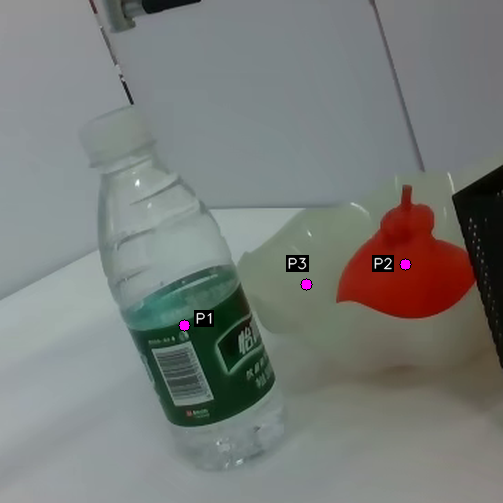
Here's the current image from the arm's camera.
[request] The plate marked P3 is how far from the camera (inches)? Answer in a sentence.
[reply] The distance from the camera to the plate marked P3 is 20.6 inches.
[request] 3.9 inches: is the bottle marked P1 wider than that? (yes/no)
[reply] No
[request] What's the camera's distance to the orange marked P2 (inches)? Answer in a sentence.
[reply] The orange marked P2 lies at roughly 16.9 inches from the camera.
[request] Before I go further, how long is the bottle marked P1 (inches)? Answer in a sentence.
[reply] The maximum extent of the bottle marked P1 is roughly 7.0 inches.
